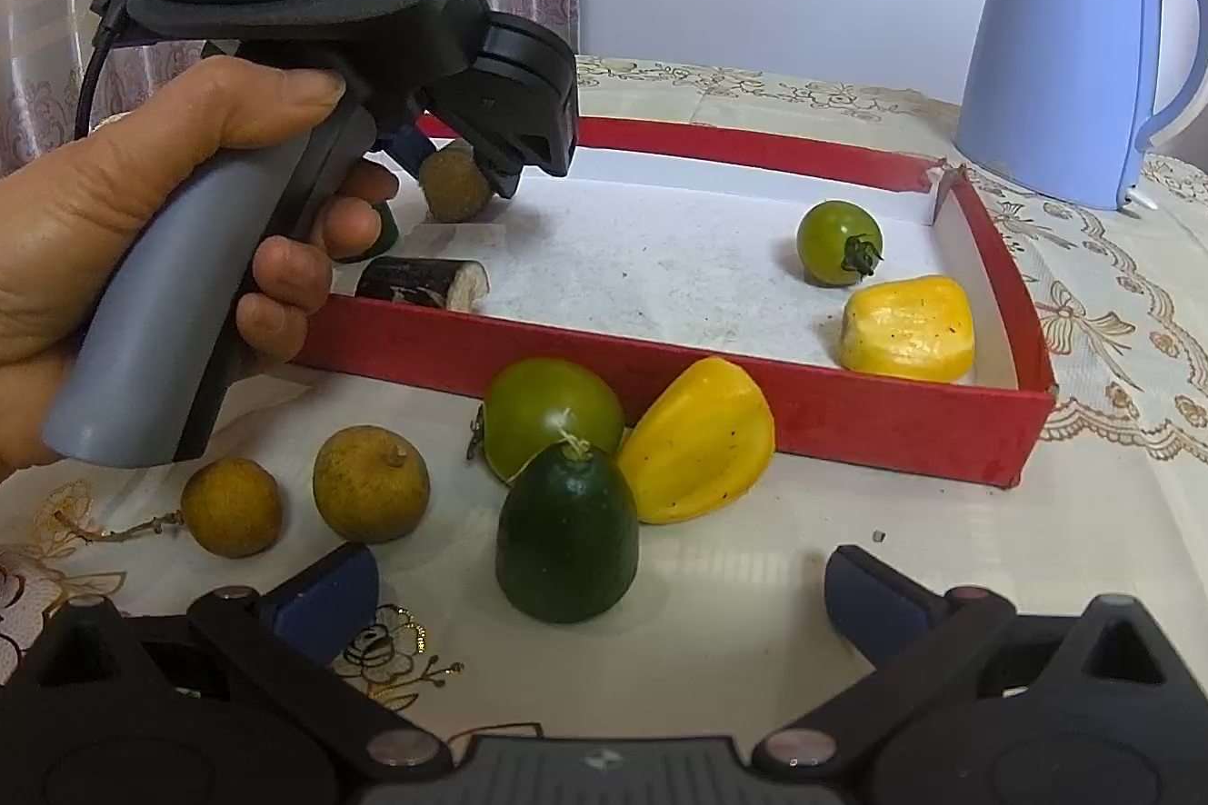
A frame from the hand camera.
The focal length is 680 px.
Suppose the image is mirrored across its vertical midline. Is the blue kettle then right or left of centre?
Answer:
left
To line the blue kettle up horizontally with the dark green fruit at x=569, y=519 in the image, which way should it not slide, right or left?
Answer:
right
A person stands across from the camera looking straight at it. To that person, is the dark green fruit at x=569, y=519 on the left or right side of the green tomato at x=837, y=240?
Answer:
right
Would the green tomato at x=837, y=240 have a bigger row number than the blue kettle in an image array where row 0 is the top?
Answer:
yes
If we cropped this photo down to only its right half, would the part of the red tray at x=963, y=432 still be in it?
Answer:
yes
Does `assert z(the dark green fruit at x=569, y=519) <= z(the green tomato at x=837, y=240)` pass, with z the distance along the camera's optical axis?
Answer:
yes
